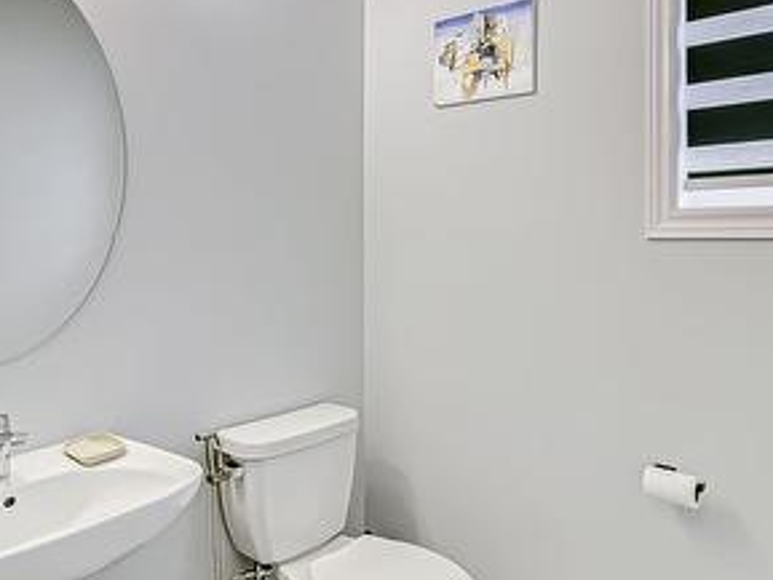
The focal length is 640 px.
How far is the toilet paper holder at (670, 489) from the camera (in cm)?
149.5
